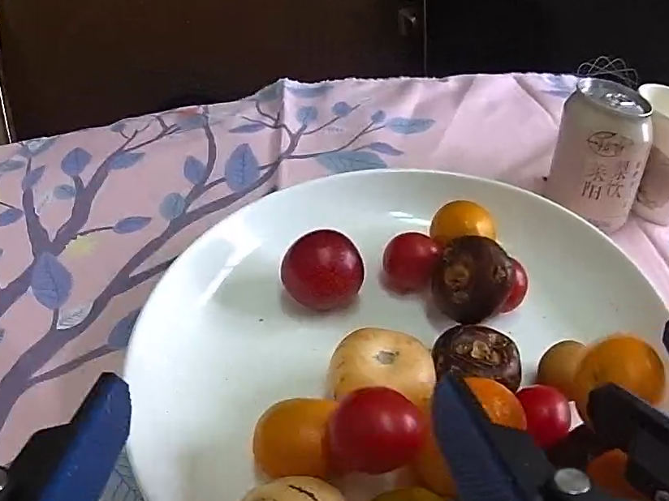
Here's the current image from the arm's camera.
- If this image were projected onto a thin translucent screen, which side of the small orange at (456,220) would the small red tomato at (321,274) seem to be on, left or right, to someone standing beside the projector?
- left
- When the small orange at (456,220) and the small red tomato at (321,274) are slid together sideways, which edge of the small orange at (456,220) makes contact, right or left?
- left
